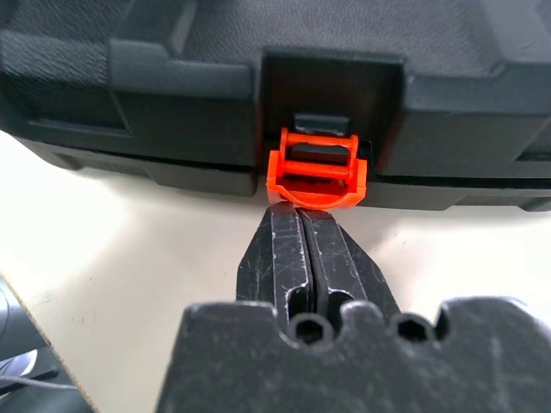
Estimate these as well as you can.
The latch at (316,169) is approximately 2.9 cm in width.
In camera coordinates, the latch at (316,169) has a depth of 9.8 cm.
